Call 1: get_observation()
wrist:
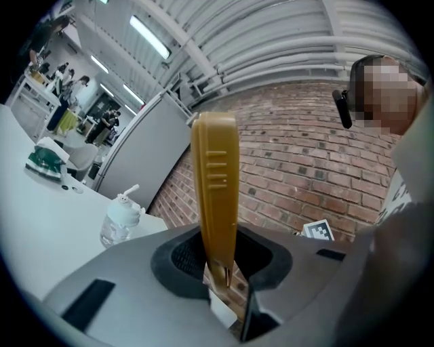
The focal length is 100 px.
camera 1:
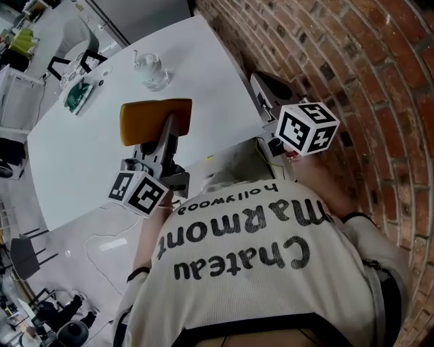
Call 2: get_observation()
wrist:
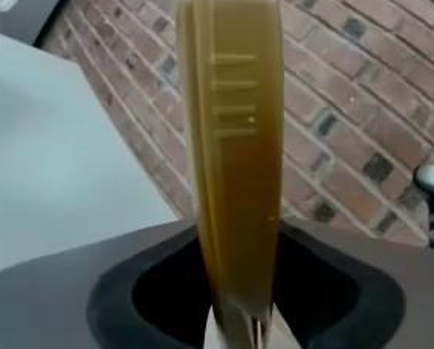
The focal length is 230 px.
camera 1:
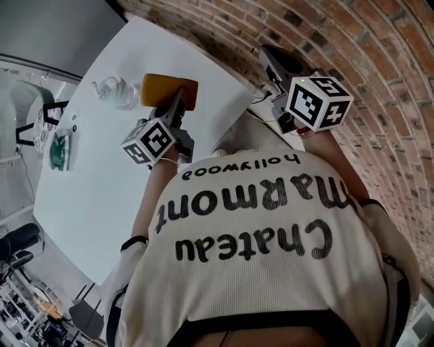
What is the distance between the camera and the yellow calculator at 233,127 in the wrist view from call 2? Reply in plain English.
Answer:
Depth: 0.07 m.
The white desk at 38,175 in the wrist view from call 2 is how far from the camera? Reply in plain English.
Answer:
It's about 0.21 m away.
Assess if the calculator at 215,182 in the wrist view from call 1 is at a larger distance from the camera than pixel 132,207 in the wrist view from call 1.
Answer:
No
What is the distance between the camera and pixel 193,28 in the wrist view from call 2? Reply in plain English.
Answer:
Pixel 193,28 in the wrist view from call 2 sits about 0.05 m away.
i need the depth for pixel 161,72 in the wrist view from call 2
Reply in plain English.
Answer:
About 0.48 m from the camera.
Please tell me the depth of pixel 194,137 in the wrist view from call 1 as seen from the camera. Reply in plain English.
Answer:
Estimated at 0.06 m.
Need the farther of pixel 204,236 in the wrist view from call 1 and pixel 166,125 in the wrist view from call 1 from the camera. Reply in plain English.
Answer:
The farther one is pixel 166,125 in the wrist view from call 1.
